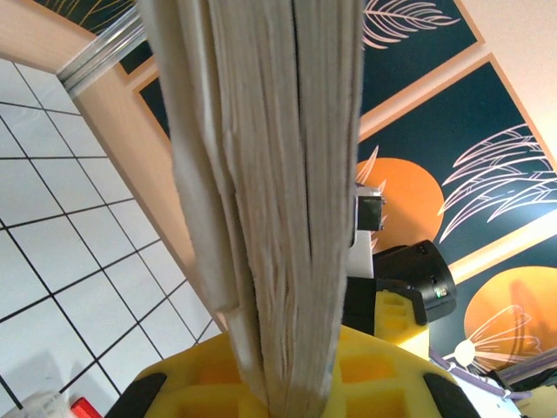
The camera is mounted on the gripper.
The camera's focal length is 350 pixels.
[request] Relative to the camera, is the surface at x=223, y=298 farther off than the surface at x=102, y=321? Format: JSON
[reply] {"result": false}
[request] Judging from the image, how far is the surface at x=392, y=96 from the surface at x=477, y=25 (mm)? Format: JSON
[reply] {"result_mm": 185}
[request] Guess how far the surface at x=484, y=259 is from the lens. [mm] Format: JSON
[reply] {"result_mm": 655}
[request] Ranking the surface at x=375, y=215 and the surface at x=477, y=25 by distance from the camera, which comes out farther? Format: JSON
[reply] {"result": "surface at x=477, y=25"}
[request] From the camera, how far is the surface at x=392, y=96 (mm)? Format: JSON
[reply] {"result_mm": 633}
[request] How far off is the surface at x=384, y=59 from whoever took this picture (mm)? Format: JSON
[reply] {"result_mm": 626}
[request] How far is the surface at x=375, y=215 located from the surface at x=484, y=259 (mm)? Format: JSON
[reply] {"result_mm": 550}
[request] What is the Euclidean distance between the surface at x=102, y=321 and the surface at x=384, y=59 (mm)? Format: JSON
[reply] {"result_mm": 634}
